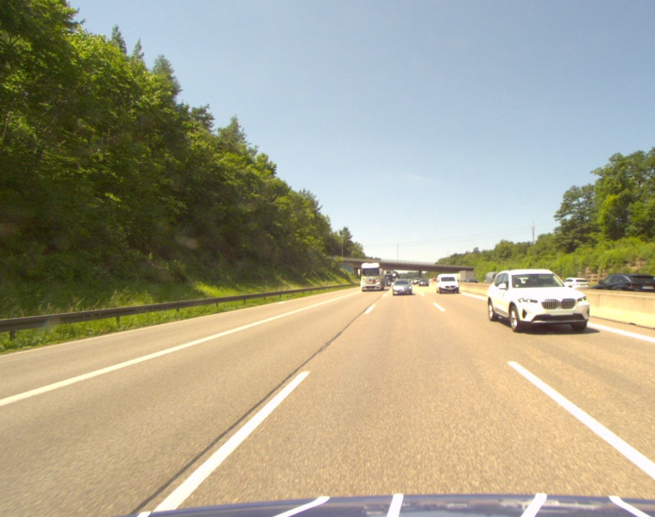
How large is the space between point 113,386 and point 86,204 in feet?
75.1

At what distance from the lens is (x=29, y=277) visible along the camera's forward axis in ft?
60.1

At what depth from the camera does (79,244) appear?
27.1m

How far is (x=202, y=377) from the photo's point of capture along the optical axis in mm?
7819

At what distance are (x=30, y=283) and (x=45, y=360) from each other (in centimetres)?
944

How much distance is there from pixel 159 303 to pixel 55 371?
43.7 ft

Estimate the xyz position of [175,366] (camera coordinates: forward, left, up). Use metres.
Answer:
(9.12, 2.96, -2.22)

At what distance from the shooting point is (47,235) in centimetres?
2312

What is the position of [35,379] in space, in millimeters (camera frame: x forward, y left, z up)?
(8623, 5170, -2241)

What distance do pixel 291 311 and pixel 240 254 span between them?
27219 millimetres

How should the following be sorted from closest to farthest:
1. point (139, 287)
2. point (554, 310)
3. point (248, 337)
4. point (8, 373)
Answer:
point (8, 373) → point (554, 310) → point (248, 337) → point (139, 287)

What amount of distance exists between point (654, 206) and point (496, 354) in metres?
77.1

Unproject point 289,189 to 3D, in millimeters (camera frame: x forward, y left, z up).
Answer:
(77969, 5724, 11998)

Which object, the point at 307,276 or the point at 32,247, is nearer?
the point at 32,247

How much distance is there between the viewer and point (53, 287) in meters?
19.0

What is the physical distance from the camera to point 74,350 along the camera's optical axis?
1219 centimetres

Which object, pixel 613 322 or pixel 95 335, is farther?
pixel 95 335

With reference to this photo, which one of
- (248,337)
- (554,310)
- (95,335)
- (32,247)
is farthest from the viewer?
(32,247)

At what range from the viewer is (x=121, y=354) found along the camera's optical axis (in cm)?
1105

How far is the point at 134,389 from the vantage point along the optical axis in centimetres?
726

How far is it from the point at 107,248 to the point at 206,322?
13.3 m

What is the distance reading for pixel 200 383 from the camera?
7420 mm

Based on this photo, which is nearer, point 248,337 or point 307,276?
point 248,337
